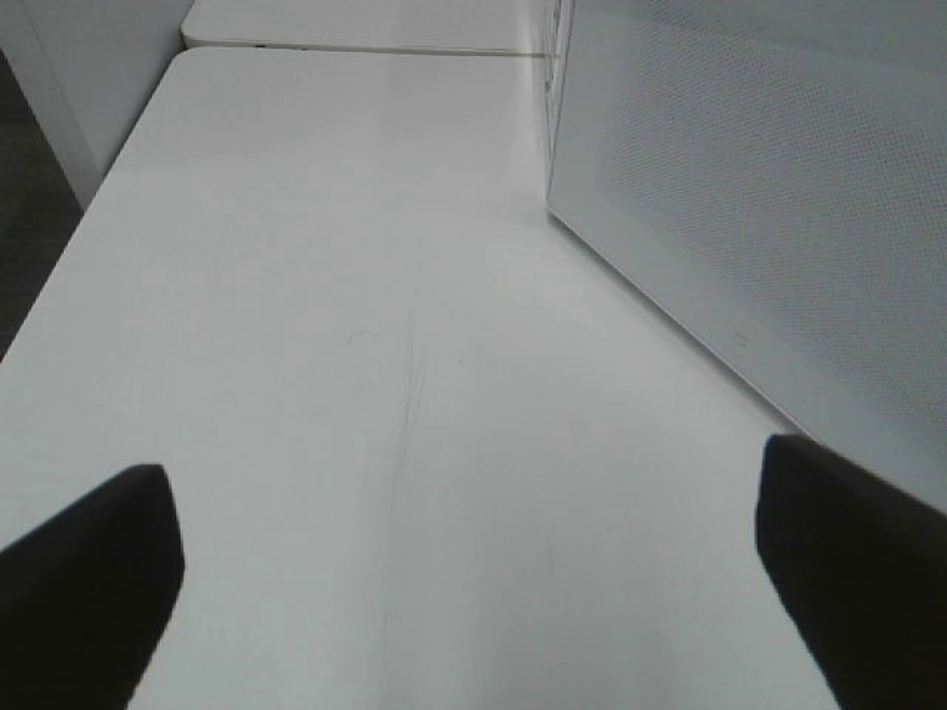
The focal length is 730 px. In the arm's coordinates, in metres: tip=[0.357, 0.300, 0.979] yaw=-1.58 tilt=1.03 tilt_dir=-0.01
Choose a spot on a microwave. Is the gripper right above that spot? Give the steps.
Microwave: at (747, 151)
Going straight down, the gripper lands: below the image
Gap right in the image ~ 0.141 m
Gap up in the image ~ 0.243 m
Image right, in the arm's axes = (cos(yaw), sin(yaw)) = (cos(-1.58), sin(-1.58)) = (-0.009, -1.000)
Image up, in the arm's axes = (-sin(yaw), cos(yaw)) = (1.000, -0.009)
Move = gap right * image right + gap up * image up = 0.141 * (-0.009, -1.000) + 0.243 * (1.000, -0.009) = (0.242, -0.143) m
Goal = tip + move = (0.357, 0.300) + (0.242, -0.143) = (0.599, 0.157) m
Distance to move = sqrt(0.242**2 + (-0.143)**2) = 0.281 m
Lined up (within 0.02 m)? 0.281 >= 0.02, so no
